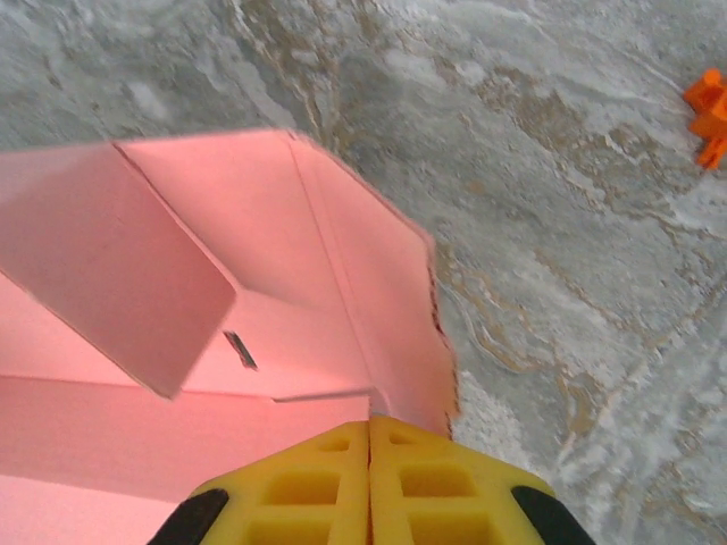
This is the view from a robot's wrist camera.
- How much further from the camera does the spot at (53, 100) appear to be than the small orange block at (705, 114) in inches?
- 2.2 inches behind.
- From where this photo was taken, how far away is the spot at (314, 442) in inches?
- 3.1 inches.
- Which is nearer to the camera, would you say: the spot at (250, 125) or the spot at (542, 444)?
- It looks like the spot at (542, 444) is nearer.
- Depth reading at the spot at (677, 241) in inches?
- Around 8.7 inches.
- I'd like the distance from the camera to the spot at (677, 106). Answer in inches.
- 9.0 inches from the camera.
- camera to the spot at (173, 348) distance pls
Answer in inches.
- That's 3.8 inches.
